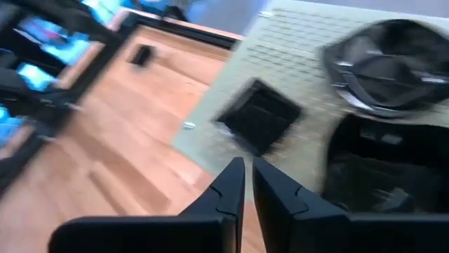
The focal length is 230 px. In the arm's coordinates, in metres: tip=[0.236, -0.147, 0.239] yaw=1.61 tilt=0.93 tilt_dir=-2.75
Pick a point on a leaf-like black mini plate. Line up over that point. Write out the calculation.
Leaf-like black mini plate: pixel (261, 114)
Spot straight below the gripper: (313, 219)
Gap right in the image ~ -0.014 m
Gap up in the image ~ 0.075 m
Image right, in the arm's axes = (cos(yaw), sin(yaw)) = (cos(1.61), sin(1.61)) = (-0.039, 0.999)
Image up, in the arm's axes = (-sin(yaw), cos(yaw)) = (-0.999, -0.039)
Move = gap right * image right + gap up * image up = -0.014 * (-0.039, 0.999) + 0.075 * (-0.999, -0.039) = (-0.074, -0.017) m
Target = tip + move = (0.236, -0.147) + (-0.074, -0.017) = (0.162, -0.164) m
Distance to move = sqrt((-0.074)**2 + (-0.017)**2) = 0.076 m
Lined up before moving (within 0.02 m)? 0.076 >= 0.02, so no
